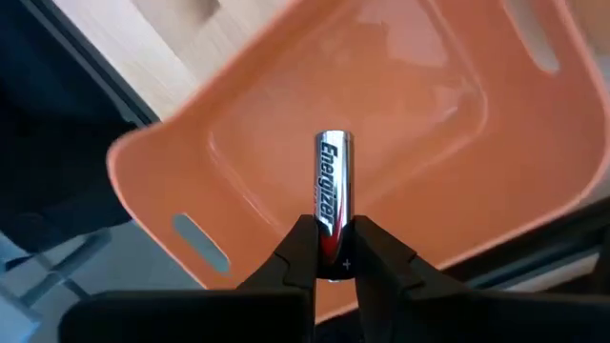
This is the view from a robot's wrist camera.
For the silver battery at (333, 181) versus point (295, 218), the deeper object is point (295, 218).
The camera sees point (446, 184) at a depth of 7.4 inches.
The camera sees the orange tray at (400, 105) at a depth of 7.6 inches.
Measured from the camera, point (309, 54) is 7.5 inches away.
